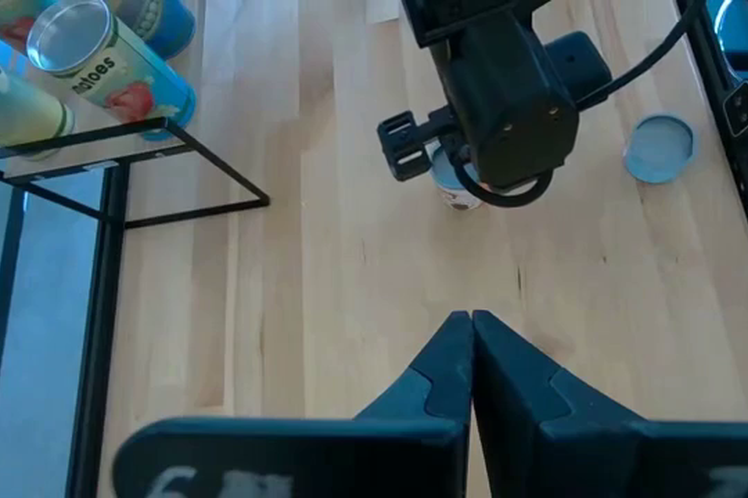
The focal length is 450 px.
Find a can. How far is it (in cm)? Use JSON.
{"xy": [86, 49], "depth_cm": 32.6}
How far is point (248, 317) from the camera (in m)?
0.508
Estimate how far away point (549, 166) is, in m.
0.258
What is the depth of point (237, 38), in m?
0.626
